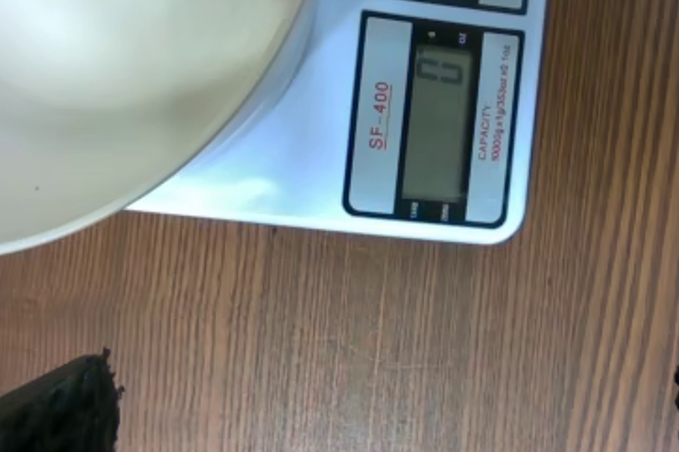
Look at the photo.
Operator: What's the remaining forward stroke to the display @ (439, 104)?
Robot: 0.123 metres
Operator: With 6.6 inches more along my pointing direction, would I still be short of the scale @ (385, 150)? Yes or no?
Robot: no
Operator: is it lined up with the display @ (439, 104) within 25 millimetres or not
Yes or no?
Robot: yes
